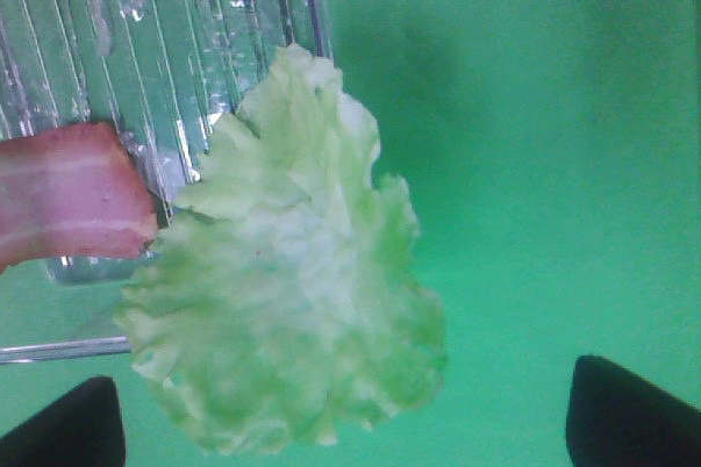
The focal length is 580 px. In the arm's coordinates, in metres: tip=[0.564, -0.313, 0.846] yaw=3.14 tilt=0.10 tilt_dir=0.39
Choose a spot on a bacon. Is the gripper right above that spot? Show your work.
Bacon: pixel (56, 192)
Spot straight below the gripper: (343, 329)
Offset right in the picture ~ -0.106 m
Offset up in the picture ~ 0.014 m
Picture right, in the arm's axes = (cos(yaw), sin(yaw)) = (cos(3.14), sin(3.14)) = (-1.000, 0.002)
Picture up, in the arm's axes = (-sin(yaw), cos(yaw)) = (-0.002, -1.000)
Move = offset right * picture right + offset up * picture up = -0.106 * (-1.000, 0.002) + 0.014 * (-0.002, -1.000) = (0.106, -0.014) m
Goal = tip + move = (0.564, -0.313) + (0.106, -0.014) = (0.670, -0.327) m
Length of the move = sqrt(0.106**2 + (-0.014)**2) = 0.107 m
Lined up (within 0.02 m)? 0.107 >= 0.02, so no
